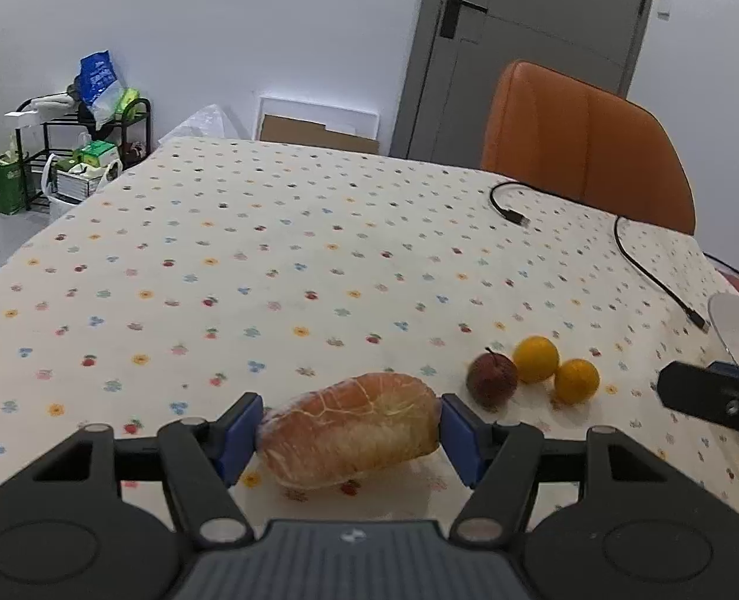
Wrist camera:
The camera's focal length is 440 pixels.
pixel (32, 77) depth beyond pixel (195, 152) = 0.96 meters
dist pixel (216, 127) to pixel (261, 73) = 0.29 meters
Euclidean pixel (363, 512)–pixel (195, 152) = 0.38 meters
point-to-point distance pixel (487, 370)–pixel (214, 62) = 1.66 meters
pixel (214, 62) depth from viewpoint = 1.41 meters
